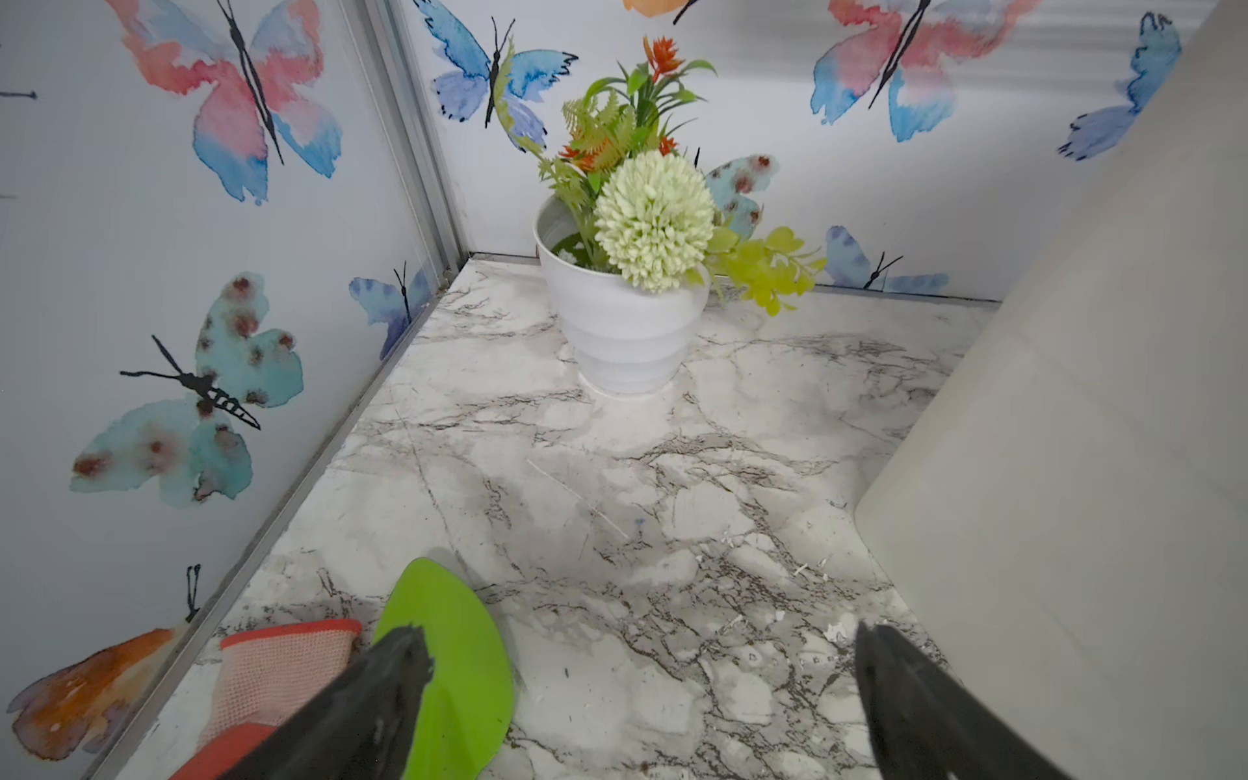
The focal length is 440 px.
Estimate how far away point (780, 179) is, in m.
0.42
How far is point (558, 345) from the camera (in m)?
0.39
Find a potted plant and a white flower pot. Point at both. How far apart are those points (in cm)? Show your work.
Potted plant: at (639, 239), depth ≈ 22.0 cm
White flower pot: at (626, 329), depth ≈ 28.7 cm
Difference across the image ≈ 3.3 cm
Depth difference = 28.7 - 22.0 = 6.7 cm
Distance = √(difference across the image² + depth difference²) = √(3.3² + 6.7²) = 7.5 cm
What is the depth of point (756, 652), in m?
0.24
